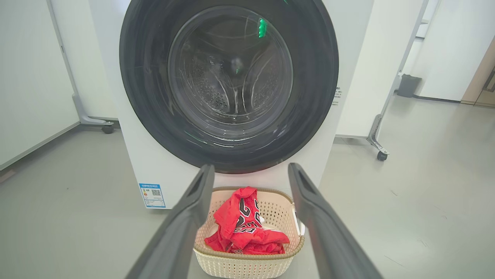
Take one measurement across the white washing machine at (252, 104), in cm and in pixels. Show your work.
Physical size ≈ 54.6 cm
Edges: (115, 104), (343, 104)
Size in pixels = 343 − 115 = 228 px
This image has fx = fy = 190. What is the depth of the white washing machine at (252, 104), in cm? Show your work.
Depth = focal length × physical size ÷ size in pixels = 190 × 54.6 ÷ 228 = 45.5 cm
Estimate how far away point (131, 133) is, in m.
0.471
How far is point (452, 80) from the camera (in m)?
2.222
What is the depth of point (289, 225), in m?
0.499
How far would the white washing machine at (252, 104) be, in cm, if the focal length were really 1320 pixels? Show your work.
Depth = focal length × physical size ÷ size in pixels = 1320 × 54.6 ÷ 228 = 316.1 cm
